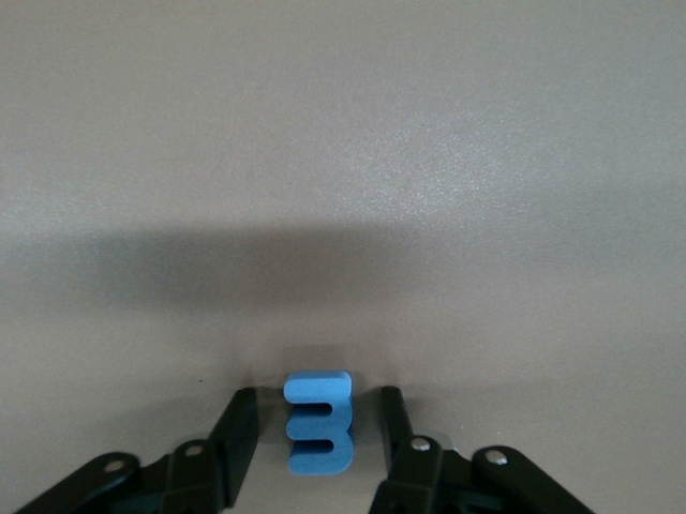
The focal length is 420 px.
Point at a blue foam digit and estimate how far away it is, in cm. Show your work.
Location: (319, 422)
Edge pixels: (317, 372), (321, 475)
Apparent span = √((321 - 317)² + (475 - 372)²) = 103 px
Real span ≈ 3.7 cm
Depth = focal length × real span / apparent span = 420 × 3.7 / 103 = 15.1 cm
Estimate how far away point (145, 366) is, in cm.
15.1
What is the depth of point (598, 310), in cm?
14.9
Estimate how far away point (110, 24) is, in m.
0.142
